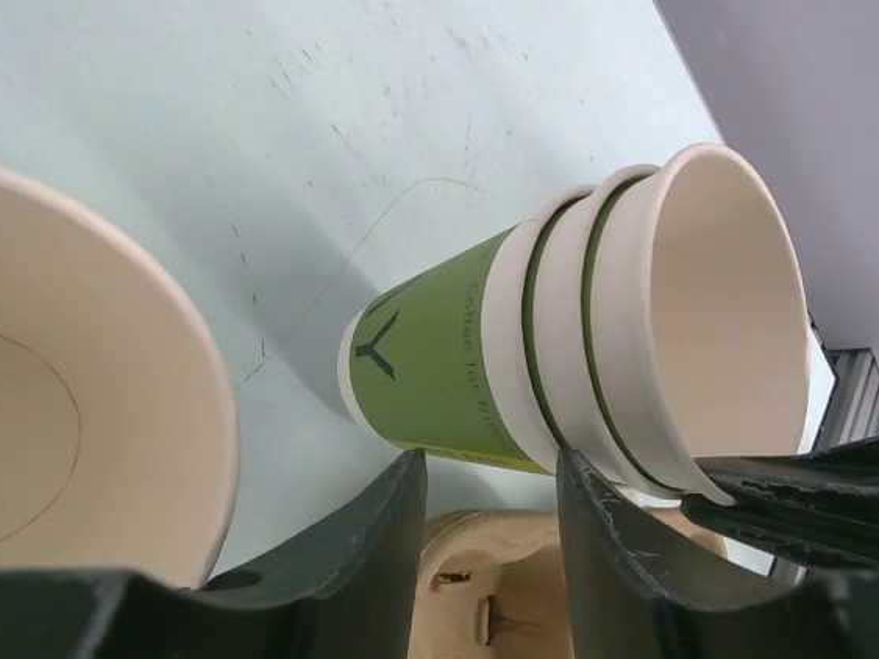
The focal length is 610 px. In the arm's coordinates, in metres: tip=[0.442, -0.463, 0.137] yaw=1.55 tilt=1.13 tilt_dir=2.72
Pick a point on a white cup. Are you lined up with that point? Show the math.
White cup: pixel (113, 417)
Going straight down, the gripper lands at: (303, 449)
Gap right in the image: about -0.071 m
Gap up in the image: about 0.010 m
Image right, in the arm's axes = (cos(yaw), sin(yaw)) = (cos(1.55), sin(1.55)) = (0.021, 1.000)
Image up, in the arm's axes = (-sin(yaw), cos(yaw)) = (-1.000, 0.021)
Move = gap right * image right + gap up * image up = -0.071 * (0.021, 1.000) + 0.010 * (-1.000, 0.021) = (-0.011, -0.071) m
New position = tip + move = (0.442, -0.463) + (-0.011, -0.071) = (0.431, -0.534) m
Distance to move = sqrt((-0.011)^2 + (-0.071)^2) = 0.072 m
Lined up (within 0.02 m)? 0.072 >= 0.02, so no
